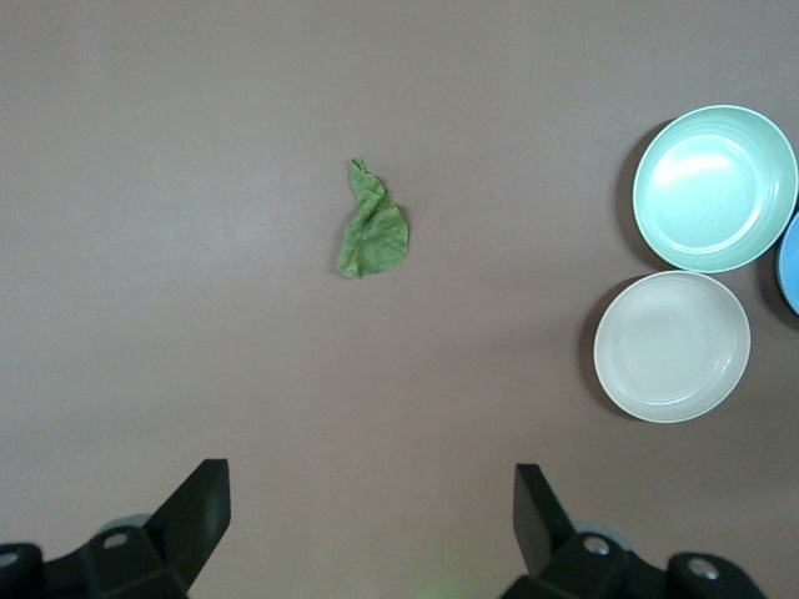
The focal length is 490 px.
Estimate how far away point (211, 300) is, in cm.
62.9
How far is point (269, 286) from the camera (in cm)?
62.6
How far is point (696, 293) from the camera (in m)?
0.608
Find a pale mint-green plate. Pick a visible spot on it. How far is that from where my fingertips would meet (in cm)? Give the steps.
Where the fingertips would meet: pixel (373, 487), depth ≈ 16.4 cm
Pale mint-green plate: pixel (717, 177), depth ≈ 59.2 cm
Forward = object depth − fingertip depth = 59.2 − 16.4 = 42.8 cm
Right of the fingertips ≈ 39.8 cm
Down from the fingertips ≈ -21.9 cm
Distance = √(forward² + right² + down²) = √(42.8² + 39.8² + (-21.9)²) = 62.4 cm
